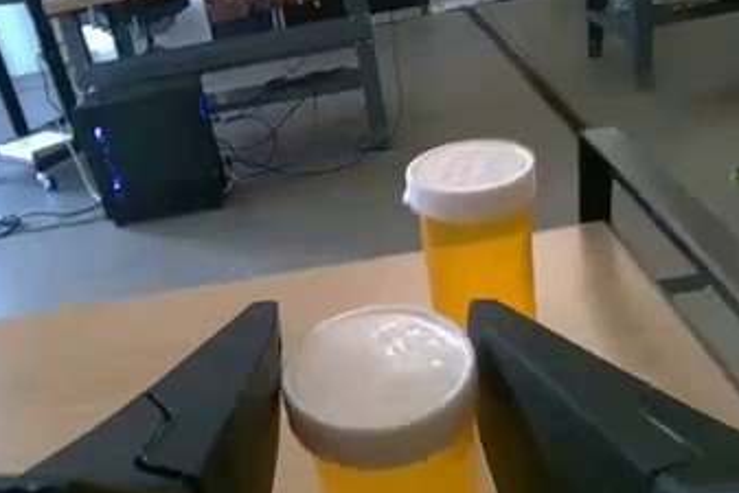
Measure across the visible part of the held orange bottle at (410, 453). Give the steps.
Real size ≈ 2.3 cm
Edges: (314, 458), (477, 451)
Apparent size = √((477 − 314)² + (458 − 451)²) = 163 px
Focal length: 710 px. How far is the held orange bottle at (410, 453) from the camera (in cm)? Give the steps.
Depth = focal length × real size / apparent size = 710 × 2.3 / 163 = 10.0 cm
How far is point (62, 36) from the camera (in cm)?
320.5
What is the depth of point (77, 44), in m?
3.196
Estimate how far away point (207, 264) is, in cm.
240.0
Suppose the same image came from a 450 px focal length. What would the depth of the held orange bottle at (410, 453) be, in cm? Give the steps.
Depth = focal length × real size / apparent size = 450 × 2.3 / 163 = 6.3 cm
